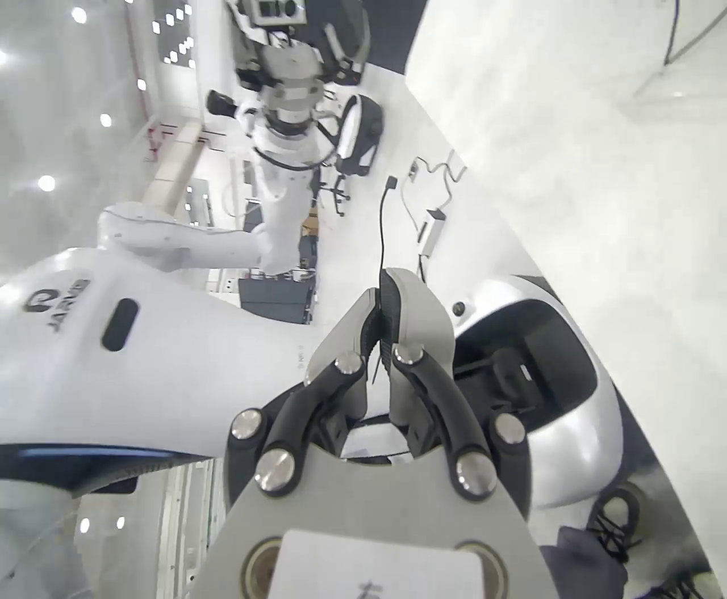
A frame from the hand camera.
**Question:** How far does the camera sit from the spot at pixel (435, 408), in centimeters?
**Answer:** Roughly 7.0 cm.

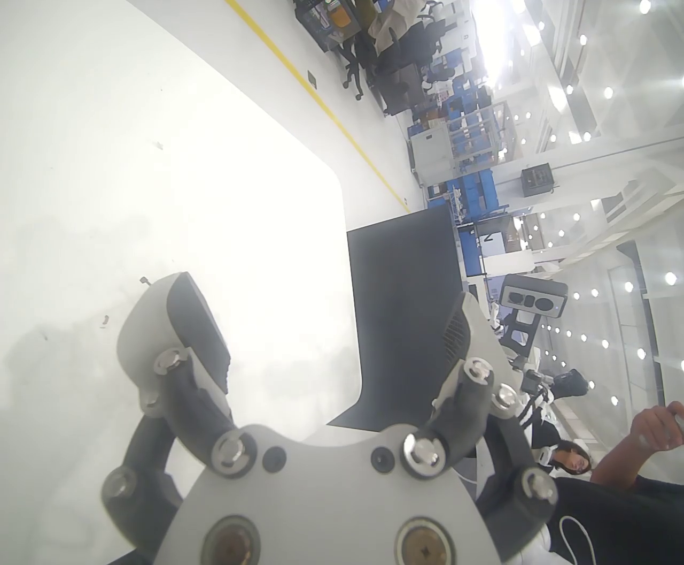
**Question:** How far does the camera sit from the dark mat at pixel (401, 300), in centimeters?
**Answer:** Roughly 85.6 cm.

